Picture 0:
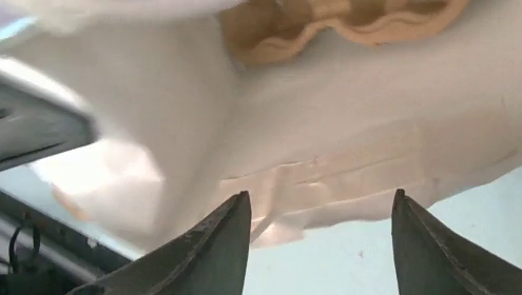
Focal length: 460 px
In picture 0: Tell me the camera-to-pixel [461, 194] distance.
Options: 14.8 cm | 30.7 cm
30.7 cm
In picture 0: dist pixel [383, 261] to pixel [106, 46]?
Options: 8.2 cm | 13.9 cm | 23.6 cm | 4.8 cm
23.6 cm
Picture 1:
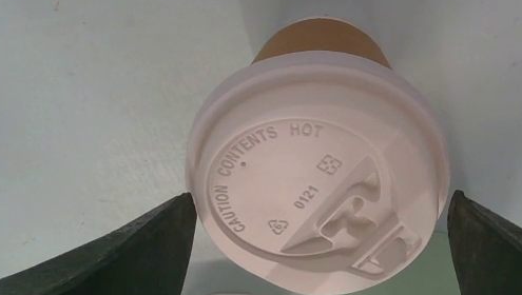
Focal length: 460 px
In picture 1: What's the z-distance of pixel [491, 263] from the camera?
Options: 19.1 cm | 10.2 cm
10.2 cm
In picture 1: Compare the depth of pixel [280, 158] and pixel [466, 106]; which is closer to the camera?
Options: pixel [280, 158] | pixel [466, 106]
pixel [280, 158]
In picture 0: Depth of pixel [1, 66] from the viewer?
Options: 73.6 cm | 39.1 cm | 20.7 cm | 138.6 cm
20.7 cm
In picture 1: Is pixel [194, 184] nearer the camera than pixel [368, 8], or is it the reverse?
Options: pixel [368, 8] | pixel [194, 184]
pixel [194, 184]
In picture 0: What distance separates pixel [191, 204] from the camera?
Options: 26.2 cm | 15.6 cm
26.2 cm
